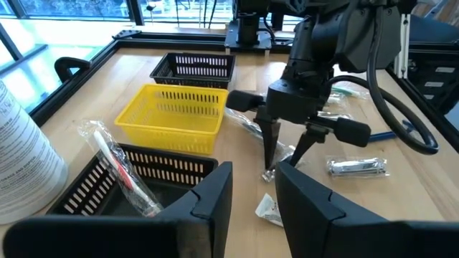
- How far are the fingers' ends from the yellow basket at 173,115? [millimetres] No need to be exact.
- roughly 341 millimeters
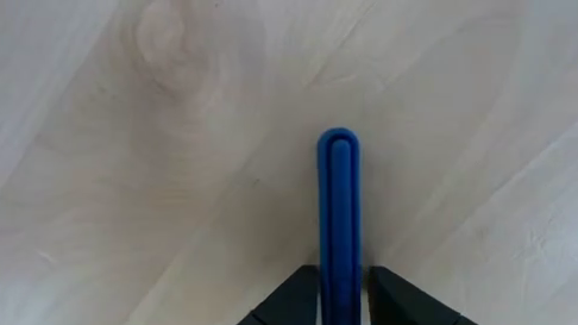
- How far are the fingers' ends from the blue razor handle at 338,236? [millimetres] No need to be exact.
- roughly 17 millimeters
